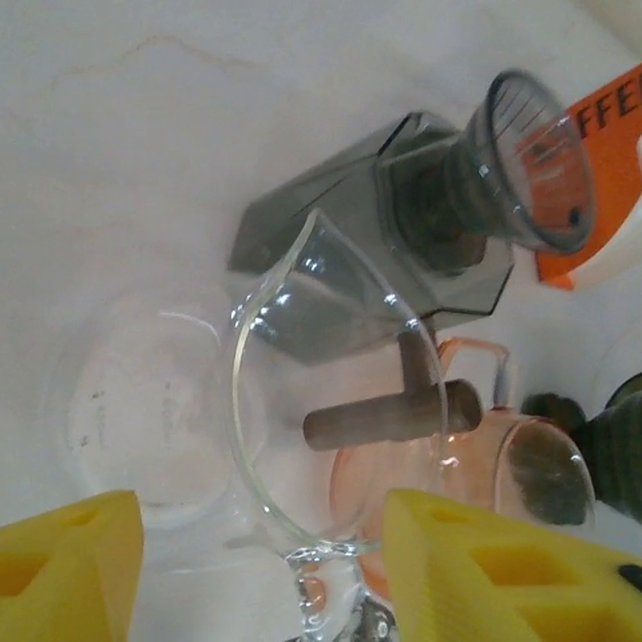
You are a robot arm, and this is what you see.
Based on this photo, does the wooden handle at [373, 420] appear right of the end effector?
(A) Yes (B) No

A

Moving the wooden handle at [373, 420] horizontally to reach the orange label at [617, 141]: right or left?
(A) right (B) left

A

Picture the gripper moving 15 centimetres forward the way it points: would its fingertips end up short of the orange label at [617, 141]?
(A) Yes (B) No

A

